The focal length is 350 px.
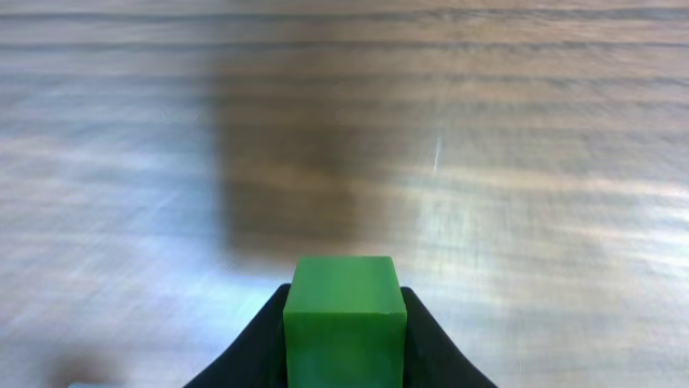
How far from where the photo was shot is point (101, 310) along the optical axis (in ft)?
0.449

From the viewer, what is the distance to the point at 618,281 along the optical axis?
14.3cm

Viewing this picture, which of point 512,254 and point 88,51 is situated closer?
point 88,51

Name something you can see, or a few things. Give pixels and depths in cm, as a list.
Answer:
- green cube (345, 307): 7.8 cm

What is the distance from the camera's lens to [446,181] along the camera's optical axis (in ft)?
0.424

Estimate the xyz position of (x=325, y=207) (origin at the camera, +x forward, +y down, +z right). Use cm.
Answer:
(12.9, 0.4, -0.6)

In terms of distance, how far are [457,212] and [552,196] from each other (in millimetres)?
37

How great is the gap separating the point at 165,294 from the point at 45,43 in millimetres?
93

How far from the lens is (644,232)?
13.7cm

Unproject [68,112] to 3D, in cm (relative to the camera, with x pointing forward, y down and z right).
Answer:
(11.6, -2.8, -9.1)

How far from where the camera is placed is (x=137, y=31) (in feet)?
0.368

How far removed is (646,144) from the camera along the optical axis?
5.06 inches

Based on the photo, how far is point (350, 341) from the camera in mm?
79

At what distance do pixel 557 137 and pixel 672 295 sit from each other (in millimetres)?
88

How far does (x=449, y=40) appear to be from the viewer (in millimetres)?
118

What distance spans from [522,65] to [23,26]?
0.162 meters

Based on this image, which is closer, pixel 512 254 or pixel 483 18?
pixel 483 18

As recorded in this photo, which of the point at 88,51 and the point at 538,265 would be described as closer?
the point at 88,51
